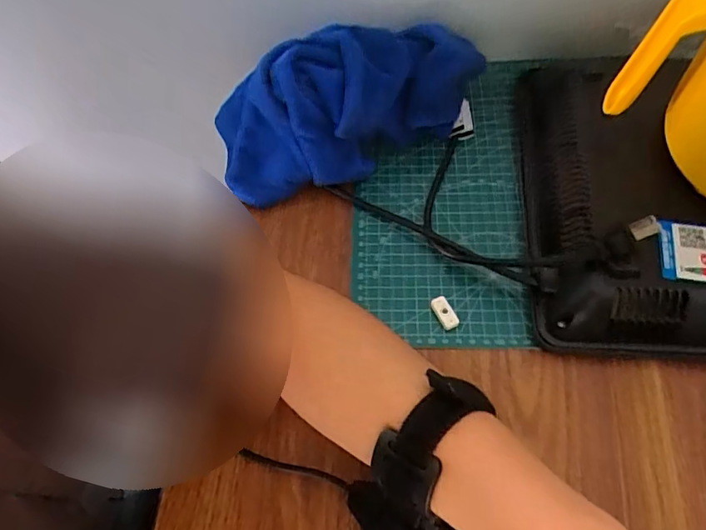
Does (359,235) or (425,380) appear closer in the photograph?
(425,380)

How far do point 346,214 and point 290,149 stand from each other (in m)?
0.076

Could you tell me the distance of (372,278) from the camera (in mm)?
408

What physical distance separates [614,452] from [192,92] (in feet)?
2.481

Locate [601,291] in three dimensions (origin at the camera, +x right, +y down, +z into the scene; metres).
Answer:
(0.171, 0.018, 0.343)

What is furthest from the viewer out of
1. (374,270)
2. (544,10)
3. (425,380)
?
(544,10)

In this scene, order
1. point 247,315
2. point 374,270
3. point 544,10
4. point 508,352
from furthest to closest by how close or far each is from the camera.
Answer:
point 544,10 → point 374,270 → point 508,352 → point 247,315

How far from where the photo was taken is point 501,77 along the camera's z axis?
0.492 metres

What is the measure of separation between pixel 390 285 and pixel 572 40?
38.9cm

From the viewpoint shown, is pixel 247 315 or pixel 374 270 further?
pixel 374 270

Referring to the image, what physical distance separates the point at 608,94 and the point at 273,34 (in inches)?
18.42

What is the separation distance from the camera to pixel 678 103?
0.356 meters

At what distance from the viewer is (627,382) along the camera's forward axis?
1.167 ft

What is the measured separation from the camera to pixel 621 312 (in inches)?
13.78

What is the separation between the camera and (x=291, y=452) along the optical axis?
35.8 cm

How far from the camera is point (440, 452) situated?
0.236 metres

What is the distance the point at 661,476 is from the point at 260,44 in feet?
2.245

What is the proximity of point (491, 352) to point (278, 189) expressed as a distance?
23.2 centimetres

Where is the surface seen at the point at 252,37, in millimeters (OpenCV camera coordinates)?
(-144, -327, 716)

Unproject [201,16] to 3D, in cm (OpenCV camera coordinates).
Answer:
(-23.4, -38.4, 77.1)

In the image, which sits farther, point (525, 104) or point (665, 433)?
point (525, 104)

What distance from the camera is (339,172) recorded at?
1.389 feet

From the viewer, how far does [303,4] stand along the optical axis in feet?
1.829
